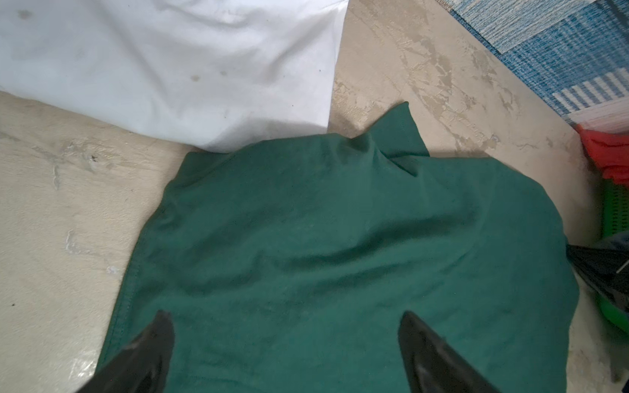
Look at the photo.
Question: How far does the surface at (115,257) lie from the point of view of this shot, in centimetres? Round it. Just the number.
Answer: 19

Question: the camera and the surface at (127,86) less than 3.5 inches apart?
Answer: no

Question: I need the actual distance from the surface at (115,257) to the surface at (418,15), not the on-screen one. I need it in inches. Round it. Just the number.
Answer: 19

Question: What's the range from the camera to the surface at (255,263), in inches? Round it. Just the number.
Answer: 9

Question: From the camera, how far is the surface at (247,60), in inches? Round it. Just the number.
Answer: 9

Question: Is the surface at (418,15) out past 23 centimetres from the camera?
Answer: yes

